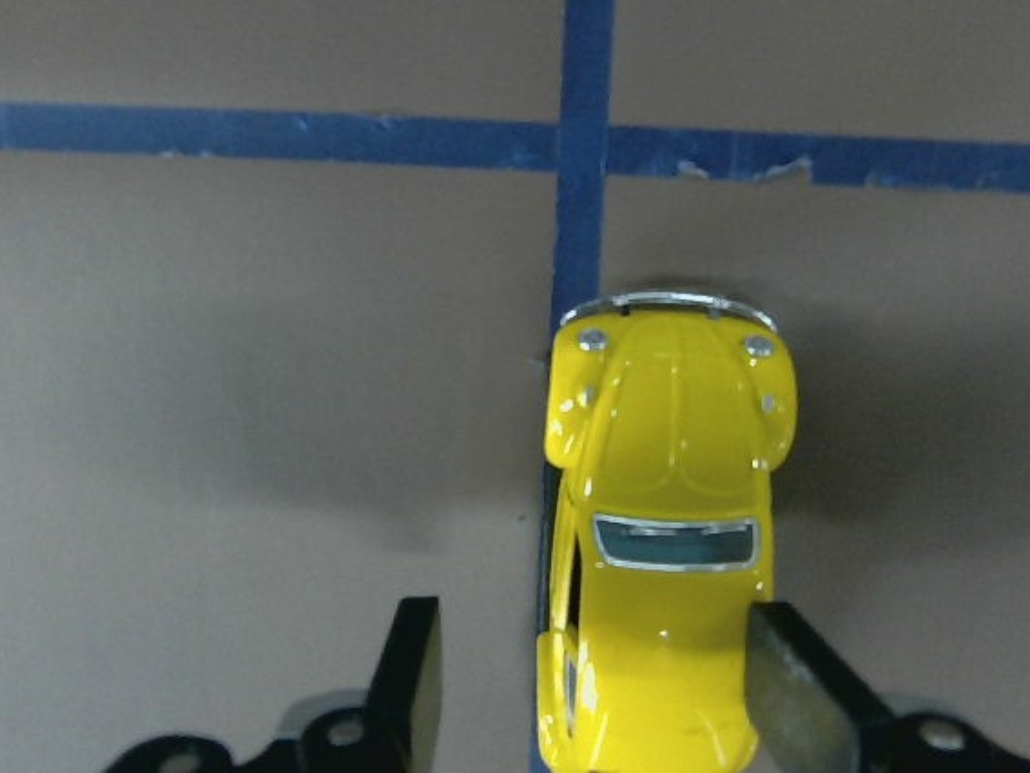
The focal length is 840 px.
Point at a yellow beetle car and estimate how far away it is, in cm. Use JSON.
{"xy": [664, 538], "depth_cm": 14.6}
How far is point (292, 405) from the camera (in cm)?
18.4
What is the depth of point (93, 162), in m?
0.18
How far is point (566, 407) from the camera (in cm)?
15.7
